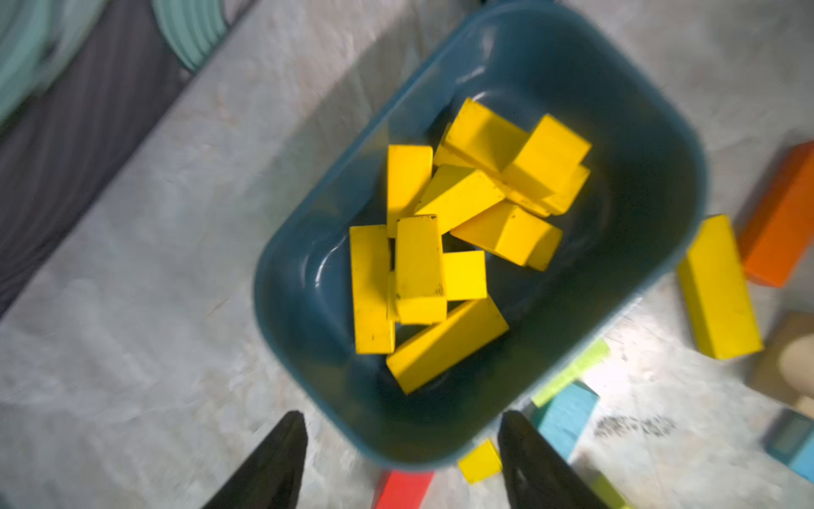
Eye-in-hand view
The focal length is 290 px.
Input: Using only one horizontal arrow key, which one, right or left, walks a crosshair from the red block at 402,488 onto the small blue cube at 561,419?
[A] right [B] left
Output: [A] right
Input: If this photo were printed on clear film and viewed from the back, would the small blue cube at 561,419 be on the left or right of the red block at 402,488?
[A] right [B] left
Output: [B] left
